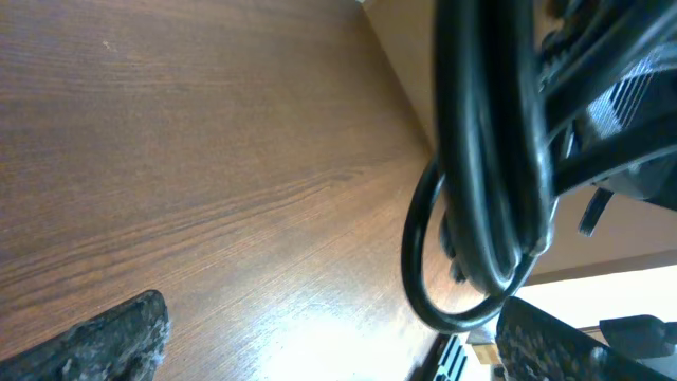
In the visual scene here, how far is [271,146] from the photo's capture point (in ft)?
1.542

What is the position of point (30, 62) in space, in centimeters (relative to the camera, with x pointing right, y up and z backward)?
(-26.6, 11.0, -29.3)

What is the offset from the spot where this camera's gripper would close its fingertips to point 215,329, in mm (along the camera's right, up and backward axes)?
(-117, -98, -230)

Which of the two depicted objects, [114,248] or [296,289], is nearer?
[114,248]

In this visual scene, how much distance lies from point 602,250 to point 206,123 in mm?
847

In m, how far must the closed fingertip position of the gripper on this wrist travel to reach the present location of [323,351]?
0.350

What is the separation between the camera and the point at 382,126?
29.14 inches

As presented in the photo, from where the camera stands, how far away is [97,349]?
6.6 centimetres

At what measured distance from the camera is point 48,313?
243 millimetres

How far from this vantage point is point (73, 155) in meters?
0.292

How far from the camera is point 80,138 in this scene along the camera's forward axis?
30.1 cm

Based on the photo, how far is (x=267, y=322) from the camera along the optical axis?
36.8 cm

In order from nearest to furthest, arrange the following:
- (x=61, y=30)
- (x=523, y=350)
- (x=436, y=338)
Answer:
(x=523, y=350)
(x=61, y=30)
(x=436, y=338)

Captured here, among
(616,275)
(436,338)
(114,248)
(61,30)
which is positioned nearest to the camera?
(114,248)

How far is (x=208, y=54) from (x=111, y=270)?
11.68 inches

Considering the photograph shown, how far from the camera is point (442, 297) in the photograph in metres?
0.660

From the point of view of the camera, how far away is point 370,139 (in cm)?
68.1

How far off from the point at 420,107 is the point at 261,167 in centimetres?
59.4

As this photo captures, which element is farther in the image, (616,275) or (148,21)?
(616,275)

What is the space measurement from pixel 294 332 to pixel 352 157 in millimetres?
322

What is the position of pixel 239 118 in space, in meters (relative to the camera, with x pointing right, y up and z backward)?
(-0.130, 0.095, -0.446)

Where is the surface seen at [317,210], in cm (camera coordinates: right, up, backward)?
(-3.0, -2.7, -49.1)

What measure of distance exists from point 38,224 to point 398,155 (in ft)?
2.013

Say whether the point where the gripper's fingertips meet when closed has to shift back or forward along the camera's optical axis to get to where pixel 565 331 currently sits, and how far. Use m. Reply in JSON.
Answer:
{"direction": "back", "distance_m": 0.023}

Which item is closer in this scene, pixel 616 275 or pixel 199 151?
pixel 199 151

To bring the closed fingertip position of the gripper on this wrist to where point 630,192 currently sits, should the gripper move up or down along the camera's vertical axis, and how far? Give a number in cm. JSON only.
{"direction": "up", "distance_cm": 3.3}

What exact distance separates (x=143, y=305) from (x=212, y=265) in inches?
11.02
